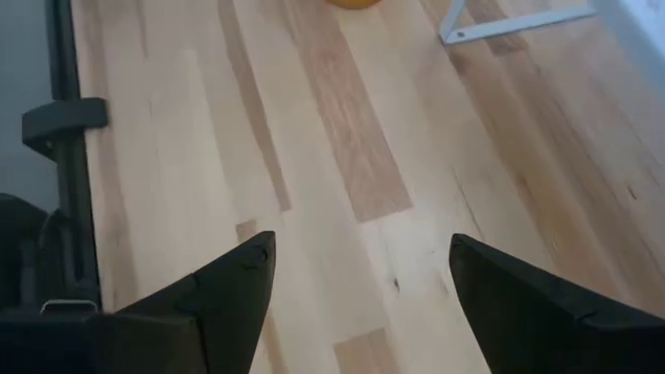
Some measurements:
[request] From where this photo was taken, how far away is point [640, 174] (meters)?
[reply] 0.287m.
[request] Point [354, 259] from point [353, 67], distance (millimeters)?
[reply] 169mm.
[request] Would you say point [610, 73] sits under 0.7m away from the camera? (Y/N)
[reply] Y.
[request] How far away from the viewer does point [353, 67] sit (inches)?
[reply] 12.0in.
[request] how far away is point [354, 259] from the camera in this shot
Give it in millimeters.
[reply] 248mm.
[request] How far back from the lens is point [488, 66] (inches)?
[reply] 12.4in.
